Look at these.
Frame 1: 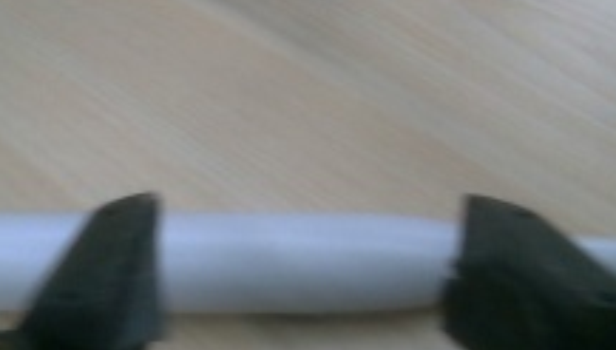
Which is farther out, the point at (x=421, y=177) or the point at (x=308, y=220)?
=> the point at (x=421, y=177)
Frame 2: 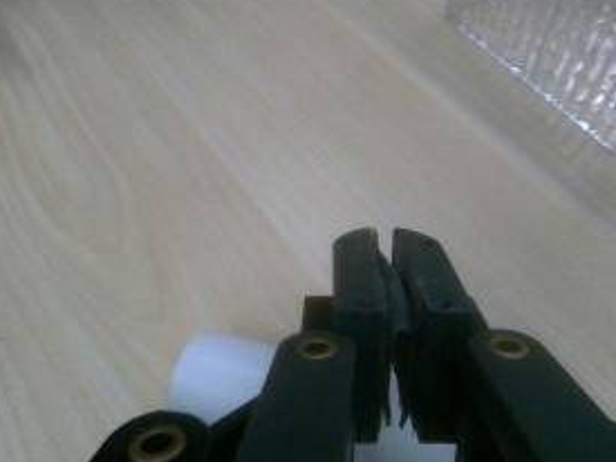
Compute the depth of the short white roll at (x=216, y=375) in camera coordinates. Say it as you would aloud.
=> one hundred one millimetres
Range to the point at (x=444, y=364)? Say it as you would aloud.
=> seventy-four millimetres
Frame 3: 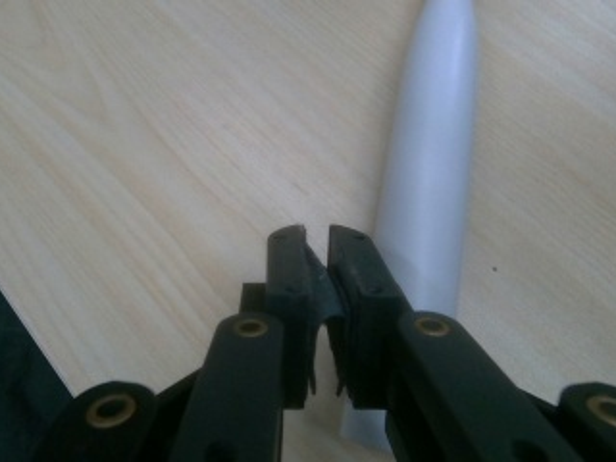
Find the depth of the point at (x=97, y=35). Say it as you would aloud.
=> one hundred sixty-four millimetres
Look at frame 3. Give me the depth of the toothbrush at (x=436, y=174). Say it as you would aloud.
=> one hundred thirty-five millimetres
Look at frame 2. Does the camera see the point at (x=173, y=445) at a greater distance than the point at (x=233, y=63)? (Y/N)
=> N
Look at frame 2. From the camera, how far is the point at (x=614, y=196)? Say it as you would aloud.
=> one hundred sixty-one millimetres
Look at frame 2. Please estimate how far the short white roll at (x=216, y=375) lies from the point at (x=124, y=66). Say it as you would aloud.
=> one hundred fifty-nine millimetres
